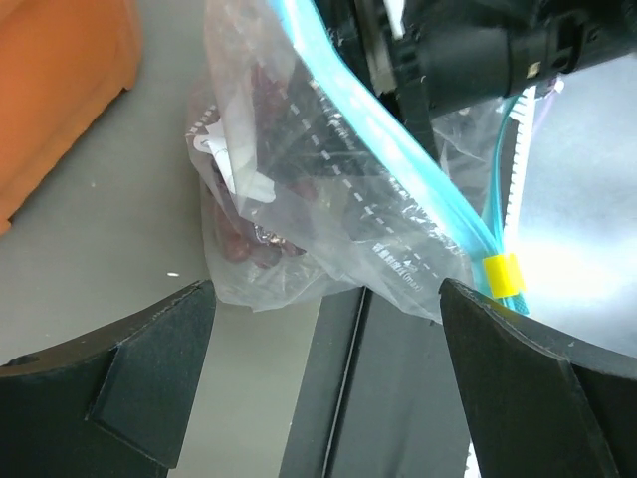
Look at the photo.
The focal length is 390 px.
Does the surface at (437, 211) appear closer to the camera than the surface at (584, 196) in this picture?
=> Yep.
Camera distance of the surface at (516, 145)?
=> 15.1 inches.
Which object lies further away from the lens, the surface at (567, 42) or the surface at (577, 356)?
=> The surface at (567, 42).
